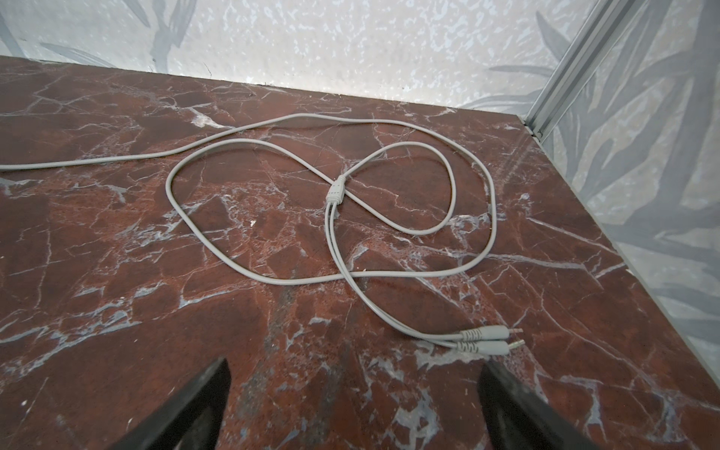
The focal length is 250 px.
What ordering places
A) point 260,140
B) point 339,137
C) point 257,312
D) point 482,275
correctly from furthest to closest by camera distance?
1. point 339,137
2. point 260,140
3. point 482,275
4. point 257,312

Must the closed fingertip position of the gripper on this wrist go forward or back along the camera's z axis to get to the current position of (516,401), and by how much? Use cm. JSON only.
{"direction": "back", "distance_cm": 2.2}

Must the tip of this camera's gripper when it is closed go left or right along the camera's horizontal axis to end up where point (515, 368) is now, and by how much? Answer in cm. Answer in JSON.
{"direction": "right", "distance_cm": 11.0}

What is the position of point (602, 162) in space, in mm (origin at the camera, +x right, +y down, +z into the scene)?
(334, -80, 336)

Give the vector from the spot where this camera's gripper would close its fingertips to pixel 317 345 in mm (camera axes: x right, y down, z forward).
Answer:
(-21, 22, 70)

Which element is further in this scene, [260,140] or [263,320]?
[260,140]

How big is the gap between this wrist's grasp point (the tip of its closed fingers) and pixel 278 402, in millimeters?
77

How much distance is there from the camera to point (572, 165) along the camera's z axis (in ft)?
1.244

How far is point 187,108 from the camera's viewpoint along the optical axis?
31.1 cm

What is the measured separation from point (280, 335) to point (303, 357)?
2.0 centimetres

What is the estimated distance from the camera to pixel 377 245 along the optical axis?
0.217 meters

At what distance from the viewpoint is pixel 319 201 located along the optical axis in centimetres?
24.1

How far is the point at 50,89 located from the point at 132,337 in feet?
1.149

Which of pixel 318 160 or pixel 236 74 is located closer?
pixel 318 160

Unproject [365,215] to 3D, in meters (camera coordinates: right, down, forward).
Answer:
(0.014, -0.010, 0.236)

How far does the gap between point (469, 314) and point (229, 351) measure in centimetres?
16.7

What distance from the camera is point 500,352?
6.74 inches

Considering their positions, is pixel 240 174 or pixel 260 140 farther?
pixel 260 140

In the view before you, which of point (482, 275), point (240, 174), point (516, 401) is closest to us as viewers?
point (516, 401)

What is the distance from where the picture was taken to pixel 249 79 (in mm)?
399

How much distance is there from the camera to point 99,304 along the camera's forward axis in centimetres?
16.5

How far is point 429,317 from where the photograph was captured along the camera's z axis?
0.184 metres

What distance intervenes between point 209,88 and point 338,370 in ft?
1.210

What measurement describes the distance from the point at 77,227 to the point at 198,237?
0.094 meters

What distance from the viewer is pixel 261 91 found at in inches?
13.95

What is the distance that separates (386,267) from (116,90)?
393 mm

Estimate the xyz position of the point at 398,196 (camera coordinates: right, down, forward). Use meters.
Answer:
(0.048, -0.029, 0.257)
